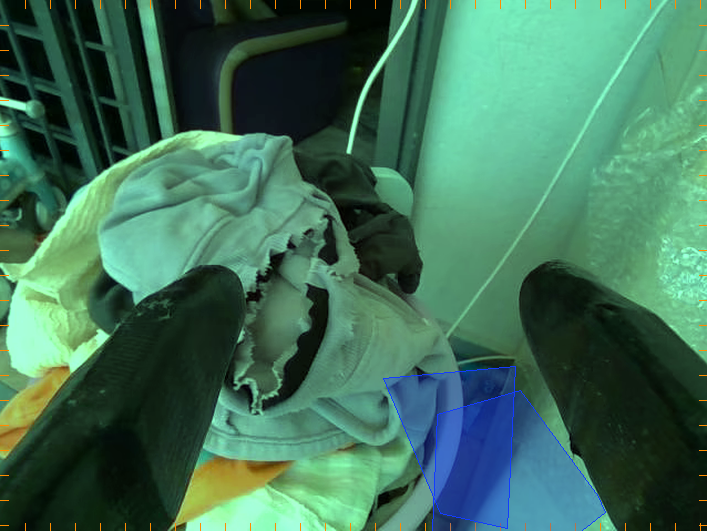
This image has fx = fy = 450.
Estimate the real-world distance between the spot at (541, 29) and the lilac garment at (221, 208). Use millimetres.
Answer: 664 mm
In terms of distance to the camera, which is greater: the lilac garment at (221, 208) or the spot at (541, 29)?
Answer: the spot at (541, 29)
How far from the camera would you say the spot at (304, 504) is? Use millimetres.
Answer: 251 mm
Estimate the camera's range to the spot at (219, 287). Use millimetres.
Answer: 93 mm
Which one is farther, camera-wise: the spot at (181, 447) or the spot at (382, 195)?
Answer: the spot at (382, 195)
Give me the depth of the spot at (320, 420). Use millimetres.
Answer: 256 mm
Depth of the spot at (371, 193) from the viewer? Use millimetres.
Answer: 439 mm
